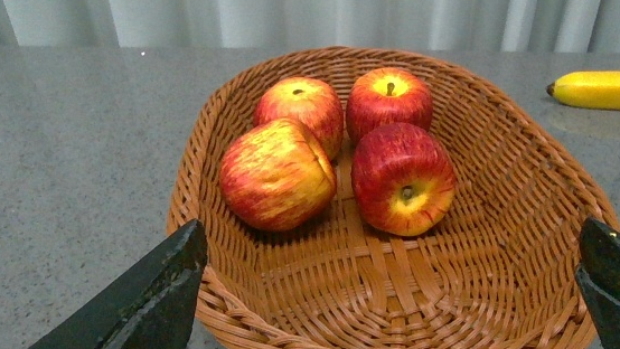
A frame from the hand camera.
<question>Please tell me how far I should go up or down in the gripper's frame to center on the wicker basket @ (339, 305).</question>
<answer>The up/down move of the end effector in its own frame that lines it up with the wicker basket @ (339, 305) is 13.5 centimeters down.</answer>
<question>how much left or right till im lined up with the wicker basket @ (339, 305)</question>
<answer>Roughly 1.2 centimeters left for the wicker basket @ (339, 305).</answer>
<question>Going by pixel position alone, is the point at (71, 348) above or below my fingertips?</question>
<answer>In the photo, the point at (71, 348) is below the fingertips.</answer>
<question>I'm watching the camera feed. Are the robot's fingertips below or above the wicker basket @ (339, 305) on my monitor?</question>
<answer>In the picture, the robot's fingertips are above the wicker basket @ (339, 305).</answer>
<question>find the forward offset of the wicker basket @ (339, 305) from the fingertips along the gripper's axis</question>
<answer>About 8.6 centimeters along the axis.</answer>
